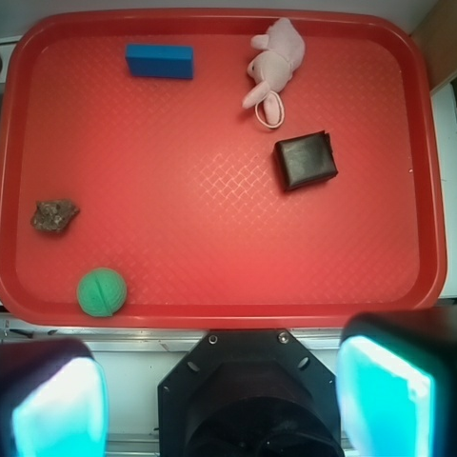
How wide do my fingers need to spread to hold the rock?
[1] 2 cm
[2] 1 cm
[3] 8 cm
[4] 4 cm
4
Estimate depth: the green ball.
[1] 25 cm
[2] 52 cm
1
